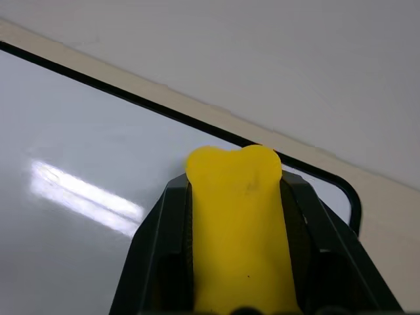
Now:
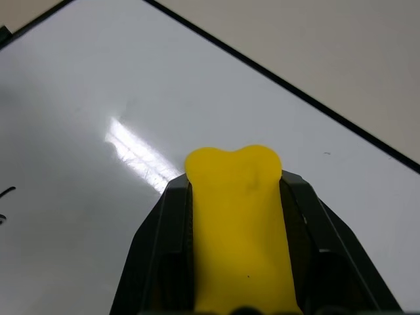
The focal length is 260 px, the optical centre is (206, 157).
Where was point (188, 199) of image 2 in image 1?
on the gripper
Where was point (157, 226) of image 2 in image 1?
on the gripper
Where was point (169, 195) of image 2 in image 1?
on the gripper
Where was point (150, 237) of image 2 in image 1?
on the gripper
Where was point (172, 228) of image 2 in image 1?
on the gripper
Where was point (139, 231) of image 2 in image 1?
on the gripper
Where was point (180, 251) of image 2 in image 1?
on the gripper
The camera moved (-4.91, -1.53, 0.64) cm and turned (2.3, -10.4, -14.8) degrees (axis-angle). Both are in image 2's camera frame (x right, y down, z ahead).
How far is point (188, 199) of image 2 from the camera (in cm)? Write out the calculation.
Same point in image 1: it moves with the camera, so can't triangulate
Estimated depth ≈ 8.0 cm
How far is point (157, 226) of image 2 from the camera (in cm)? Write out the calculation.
Same point in image 1: it moves with the camera, so can't triangulate
Estimated depth ≈ 6.8 cm
